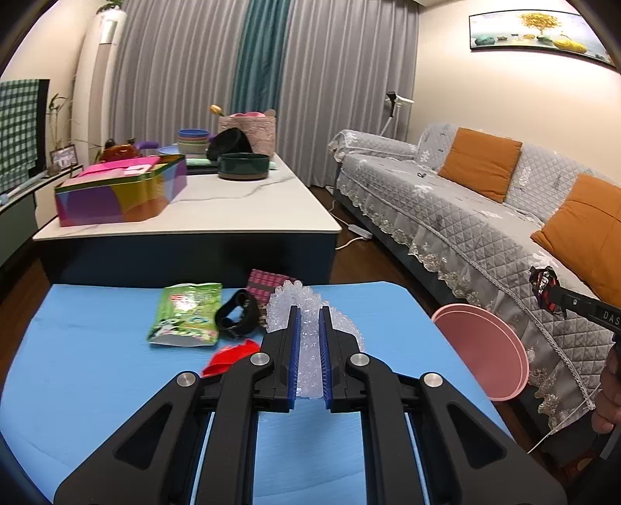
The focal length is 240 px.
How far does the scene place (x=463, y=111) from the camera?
133.6cm

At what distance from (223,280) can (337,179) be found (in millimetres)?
1512

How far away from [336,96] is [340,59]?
0.39 meters

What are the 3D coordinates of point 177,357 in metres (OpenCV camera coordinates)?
(-0.159, 0.124, 0.234)

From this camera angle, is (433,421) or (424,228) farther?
(424,228)

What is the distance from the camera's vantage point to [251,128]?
74.1cm

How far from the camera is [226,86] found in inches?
62.21

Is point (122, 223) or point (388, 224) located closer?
point (122, 223)

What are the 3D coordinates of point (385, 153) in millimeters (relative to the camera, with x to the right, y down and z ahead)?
(578, -775, 1685)

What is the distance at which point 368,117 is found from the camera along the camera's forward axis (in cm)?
202.3

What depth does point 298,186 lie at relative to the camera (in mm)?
575

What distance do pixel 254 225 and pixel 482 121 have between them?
1.79m

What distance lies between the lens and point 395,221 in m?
1.05

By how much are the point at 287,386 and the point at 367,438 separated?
0.094 ft

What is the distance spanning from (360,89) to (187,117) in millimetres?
1611

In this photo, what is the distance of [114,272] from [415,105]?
103.22 inches

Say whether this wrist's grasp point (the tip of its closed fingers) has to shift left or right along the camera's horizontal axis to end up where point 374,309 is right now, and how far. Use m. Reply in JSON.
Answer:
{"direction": "right", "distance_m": 0.101}

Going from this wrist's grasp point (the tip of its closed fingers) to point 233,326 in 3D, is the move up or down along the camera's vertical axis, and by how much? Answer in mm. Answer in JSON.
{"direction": "down", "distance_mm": 52}

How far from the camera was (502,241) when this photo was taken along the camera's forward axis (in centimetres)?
52.2

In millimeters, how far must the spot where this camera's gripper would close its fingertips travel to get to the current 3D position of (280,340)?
45

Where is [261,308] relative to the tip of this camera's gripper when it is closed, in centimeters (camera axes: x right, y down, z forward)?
(-6.4, 3.7, 17.1)

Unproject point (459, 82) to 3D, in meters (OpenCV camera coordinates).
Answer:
(1.205, -1.385, 1.281)

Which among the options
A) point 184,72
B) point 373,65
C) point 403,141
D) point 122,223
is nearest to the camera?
point 122,223

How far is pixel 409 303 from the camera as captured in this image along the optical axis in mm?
382

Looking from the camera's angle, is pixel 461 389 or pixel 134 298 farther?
pixel 134 298

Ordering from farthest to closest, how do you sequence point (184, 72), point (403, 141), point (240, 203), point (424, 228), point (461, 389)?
point (403, 141), point (184, 72), point (424, 228), point (240, 203), point (461, 389)

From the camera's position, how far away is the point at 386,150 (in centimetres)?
167.8
